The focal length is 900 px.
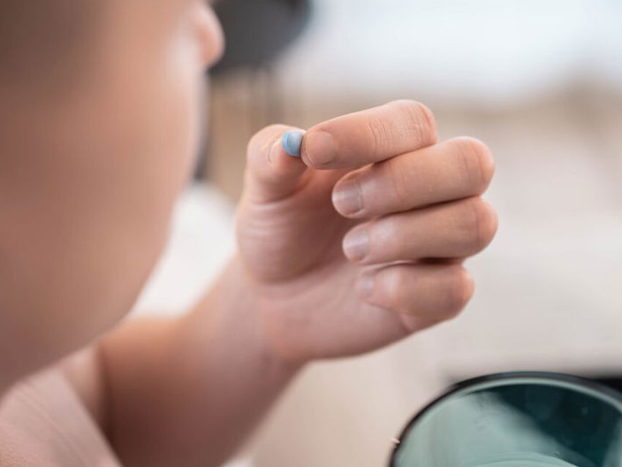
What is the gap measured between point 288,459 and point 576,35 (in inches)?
65.1

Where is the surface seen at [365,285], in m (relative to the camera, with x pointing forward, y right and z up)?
(0.47, 0.03, -0.03)

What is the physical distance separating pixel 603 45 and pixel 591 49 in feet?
0.10

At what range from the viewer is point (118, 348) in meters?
0.64

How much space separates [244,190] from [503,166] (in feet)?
5.33

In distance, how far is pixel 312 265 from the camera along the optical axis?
52 centimetres

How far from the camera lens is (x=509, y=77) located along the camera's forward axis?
7.36 ft

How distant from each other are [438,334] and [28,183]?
43.3 inches

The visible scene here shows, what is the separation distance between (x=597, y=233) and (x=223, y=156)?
81cm

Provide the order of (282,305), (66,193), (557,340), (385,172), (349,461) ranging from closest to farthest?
(66,193) → (385,172) → (282,305) → (349,461) → (557,340)

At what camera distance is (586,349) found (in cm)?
124

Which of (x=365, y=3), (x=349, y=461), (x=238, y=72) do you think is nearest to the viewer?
(x=349, y=461)

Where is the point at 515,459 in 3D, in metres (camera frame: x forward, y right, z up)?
(0.33, 0.08, -0.08)

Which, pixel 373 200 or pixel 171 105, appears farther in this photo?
pixel 373 200

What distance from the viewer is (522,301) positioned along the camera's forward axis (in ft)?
4.48

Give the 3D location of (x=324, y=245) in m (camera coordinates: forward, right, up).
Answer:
(0.51, 0.01, -0.01)

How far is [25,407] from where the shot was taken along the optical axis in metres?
0.46

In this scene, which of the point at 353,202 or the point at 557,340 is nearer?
the point at 353,202

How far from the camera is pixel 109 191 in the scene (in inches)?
10.7

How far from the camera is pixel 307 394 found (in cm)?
94

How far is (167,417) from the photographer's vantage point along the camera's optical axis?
0.61 meters

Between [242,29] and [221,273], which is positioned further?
[242,29]

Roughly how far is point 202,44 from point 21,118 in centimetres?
10
